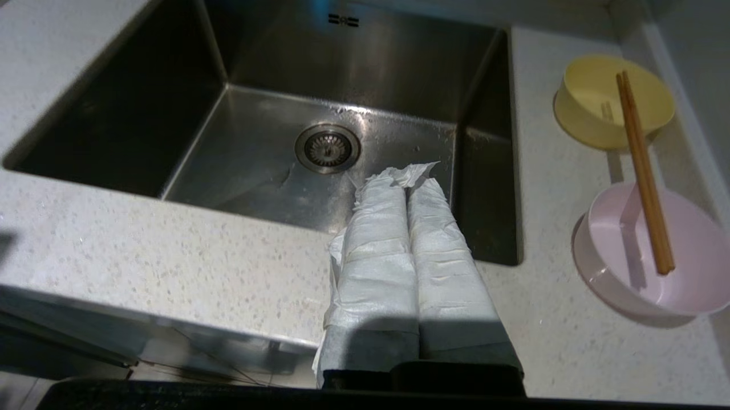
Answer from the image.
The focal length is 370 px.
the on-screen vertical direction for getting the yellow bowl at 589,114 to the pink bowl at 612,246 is down
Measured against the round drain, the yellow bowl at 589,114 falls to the right in the image.
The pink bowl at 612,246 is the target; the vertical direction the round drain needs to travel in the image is down.
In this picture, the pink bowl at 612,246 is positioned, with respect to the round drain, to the right.
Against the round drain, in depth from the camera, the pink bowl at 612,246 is closer.
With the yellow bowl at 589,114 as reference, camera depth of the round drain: farther.
